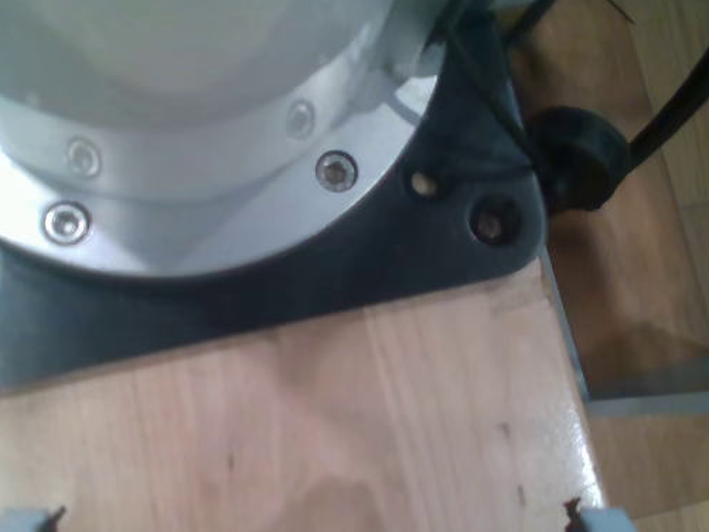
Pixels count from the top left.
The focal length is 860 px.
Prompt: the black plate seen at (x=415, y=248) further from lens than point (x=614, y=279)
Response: No.

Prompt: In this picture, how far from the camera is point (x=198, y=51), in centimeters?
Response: Approx. 8.6 cm.

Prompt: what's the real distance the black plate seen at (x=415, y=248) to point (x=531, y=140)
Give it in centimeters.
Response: Approx. 3.5 cm.

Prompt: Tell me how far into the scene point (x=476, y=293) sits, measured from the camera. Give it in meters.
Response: Approx. 0.193 m.

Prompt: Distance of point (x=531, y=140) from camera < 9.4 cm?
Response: No.

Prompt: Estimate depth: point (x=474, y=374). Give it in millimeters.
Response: Approx. 190 mm.

